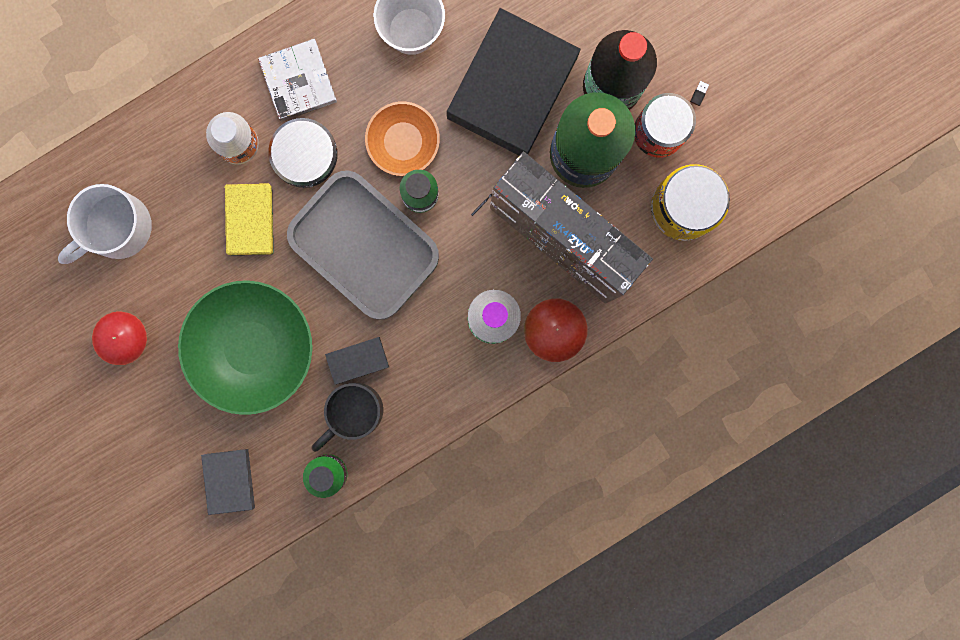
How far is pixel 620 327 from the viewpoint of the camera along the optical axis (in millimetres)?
2435

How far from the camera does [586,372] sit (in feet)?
10.427

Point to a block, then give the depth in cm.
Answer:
[357,360], 239.9 cm

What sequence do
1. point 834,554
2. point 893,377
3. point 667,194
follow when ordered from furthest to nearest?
1. point 893,377
2. point 667,194
3. point 834,554

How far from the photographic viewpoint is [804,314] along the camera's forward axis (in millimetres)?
3184

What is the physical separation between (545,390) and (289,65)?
3.101ft

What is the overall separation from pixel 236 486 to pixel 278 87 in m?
0.502

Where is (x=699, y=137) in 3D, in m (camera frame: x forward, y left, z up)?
(2.442, -0.279, 0.232)

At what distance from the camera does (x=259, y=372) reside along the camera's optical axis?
2.426 m

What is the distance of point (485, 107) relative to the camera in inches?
93.21

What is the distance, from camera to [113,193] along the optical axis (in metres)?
2.411

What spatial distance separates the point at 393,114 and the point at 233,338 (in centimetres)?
34.8

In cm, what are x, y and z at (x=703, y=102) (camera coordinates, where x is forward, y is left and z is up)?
(244.3, -28.4, 27.7)

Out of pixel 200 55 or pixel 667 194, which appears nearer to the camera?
pixel 667 194

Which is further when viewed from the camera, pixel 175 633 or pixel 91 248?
pixel 175 633

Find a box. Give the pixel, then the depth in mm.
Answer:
(568, 229), 2158 mm

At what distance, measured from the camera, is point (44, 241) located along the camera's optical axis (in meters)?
2.431

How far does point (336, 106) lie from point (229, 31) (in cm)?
81.1

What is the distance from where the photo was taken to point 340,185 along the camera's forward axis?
2.433 m
